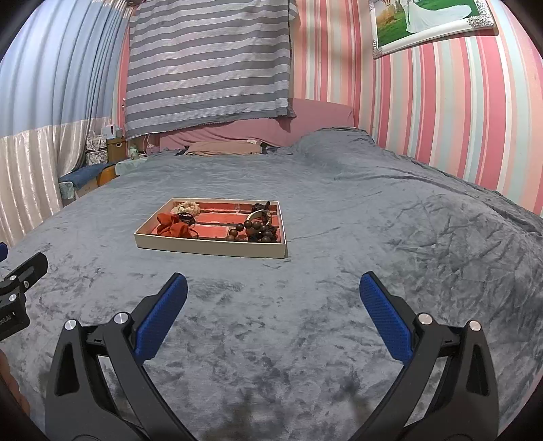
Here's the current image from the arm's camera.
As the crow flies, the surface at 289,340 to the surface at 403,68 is 180 cm.
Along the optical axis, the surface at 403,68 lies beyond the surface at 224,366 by 85 cm.
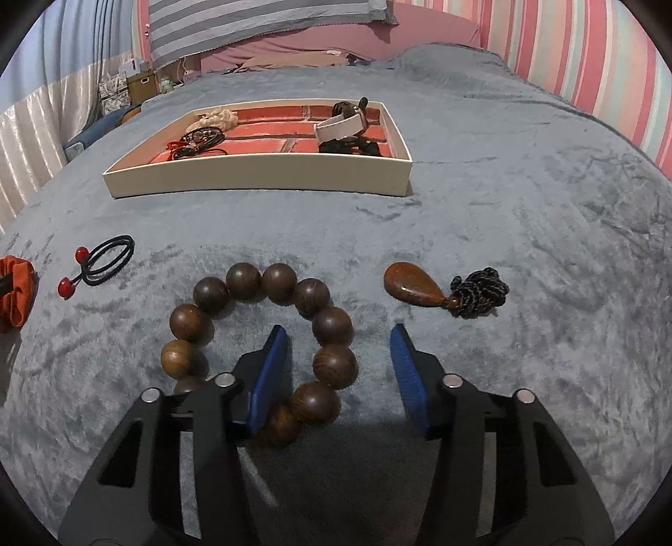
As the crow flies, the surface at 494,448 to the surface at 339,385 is 8 cm.
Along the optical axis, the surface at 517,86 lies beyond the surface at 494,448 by 35 cm.
